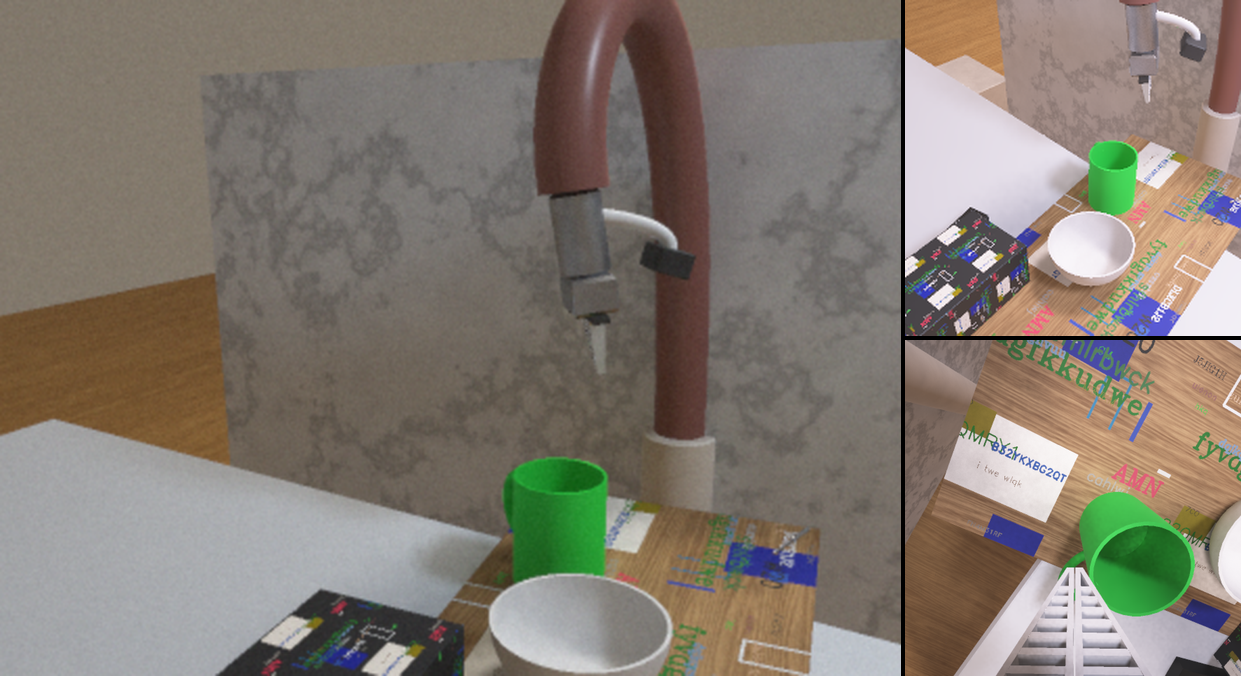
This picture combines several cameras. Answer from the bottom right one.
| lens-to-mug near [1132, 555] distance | 0.282m |
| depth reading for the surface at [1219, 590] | 0.316m |
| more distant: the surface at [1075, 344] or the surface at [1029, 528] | the surface at [1029, 528] |
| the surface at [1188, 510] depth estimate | 0.283m |
